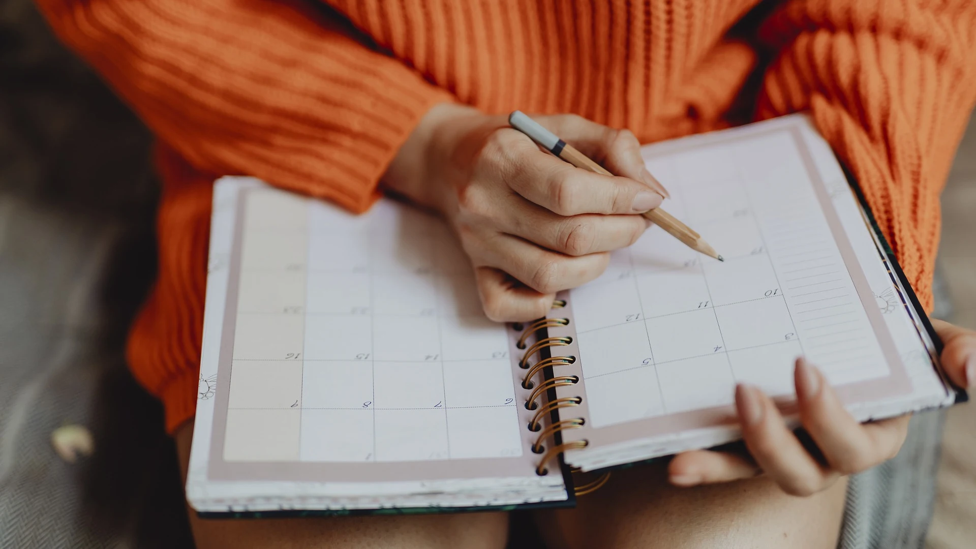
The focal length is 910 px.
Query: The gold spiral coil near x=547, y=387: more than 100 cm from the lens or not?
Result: no
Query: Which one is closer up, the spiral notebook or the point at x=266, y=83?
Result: The spiral notebook is closer.
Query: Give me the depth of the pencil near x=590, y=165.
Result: Close to 40.1 cm.
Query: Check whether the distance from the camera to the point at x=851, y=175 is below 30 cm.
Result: no
